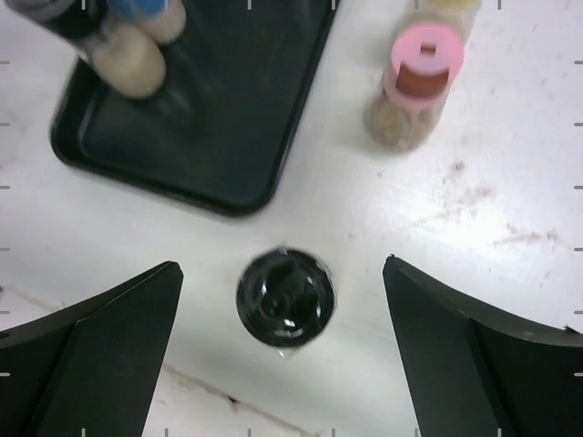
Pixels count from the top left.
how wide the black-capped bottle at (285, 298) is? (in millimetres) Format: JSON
{"estimate_mm": 59}
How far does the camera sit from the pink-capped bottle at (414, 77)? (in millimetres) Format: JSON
{"estimate_mm": 232}
